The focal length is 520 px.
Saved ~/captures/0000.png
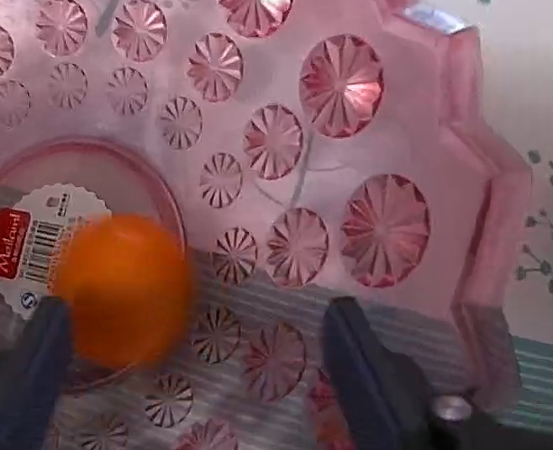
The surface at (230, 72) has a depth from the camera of 0.165 metres.
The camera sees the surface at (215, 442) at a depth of 0.140 metres.
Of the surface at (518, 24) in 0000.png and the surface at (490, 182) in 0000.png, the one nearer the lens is the surface at (490, 182) in 0000.png.
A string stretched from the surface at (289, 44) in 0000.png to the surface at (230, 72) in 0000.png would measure 0.025 metres.
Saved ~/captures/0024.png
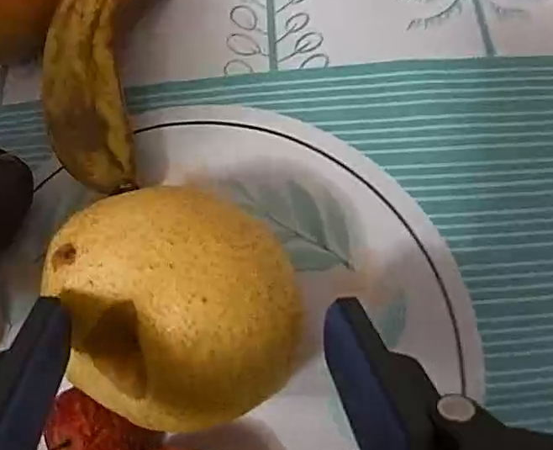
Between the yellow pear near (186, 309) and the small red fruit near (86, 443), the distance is 0.066 metres.
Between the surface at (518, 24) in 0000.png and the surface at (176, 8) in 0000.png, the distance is 0.144 metres.
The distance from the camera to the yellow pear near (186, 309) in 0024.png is 0.111 metres.
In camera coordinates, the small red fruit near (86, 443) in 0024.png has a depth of 0.138 metres.
